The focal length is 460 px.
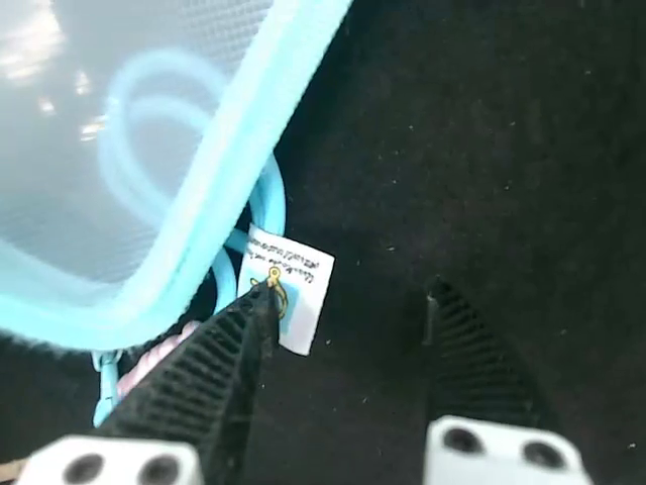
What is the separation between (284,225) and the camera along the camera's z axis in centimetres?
13.1

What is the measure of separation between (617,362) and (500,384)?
0.294ft

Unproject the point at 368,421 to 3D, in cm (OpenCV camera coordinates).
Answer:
(1.8, 6.5, 16.0)

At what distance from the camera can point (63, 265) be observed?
13.3 centimetres

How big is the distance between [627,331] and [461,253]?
63 mm

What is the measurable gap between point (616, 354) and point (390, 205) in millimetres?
93

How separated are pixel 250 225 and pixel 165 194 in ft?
0.082

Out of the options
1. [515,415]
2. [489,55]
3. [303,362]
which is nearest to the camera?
[515,415]

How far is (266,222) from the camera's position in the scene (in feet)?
0.418

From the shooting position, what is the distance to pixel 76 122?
12.0 centimetres

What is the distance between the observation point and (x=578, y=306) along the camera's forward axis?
5.72 inches

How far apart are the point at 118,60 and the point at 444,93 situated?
0.084 m

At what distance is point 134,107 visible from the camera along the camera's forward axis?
119 millimetres

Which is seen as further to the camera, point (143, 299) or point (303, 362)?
point (303, 362)

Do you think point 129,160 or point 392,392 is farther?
point 392,392

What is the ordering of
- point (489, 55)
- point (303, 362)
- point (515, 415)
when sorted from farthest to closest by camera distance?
point (303, 362), point (489, 55), point (515, 415)

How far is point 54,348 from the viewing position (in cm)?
14.6

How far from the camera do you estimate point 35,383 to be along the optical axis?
151 millimetres

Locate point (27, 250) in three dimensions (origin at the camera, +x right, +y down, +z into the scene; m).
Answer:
(-0.083, 0.004, 0.132)

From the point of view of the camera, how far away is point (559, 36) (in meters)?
0.118

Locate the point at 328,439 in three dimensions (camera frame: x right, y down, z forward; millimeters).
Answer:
(4, 71, 163)

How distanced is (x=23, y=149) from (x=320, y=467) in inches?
5.53

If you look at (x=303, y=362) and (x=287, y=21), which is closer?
(x=287, y=21)
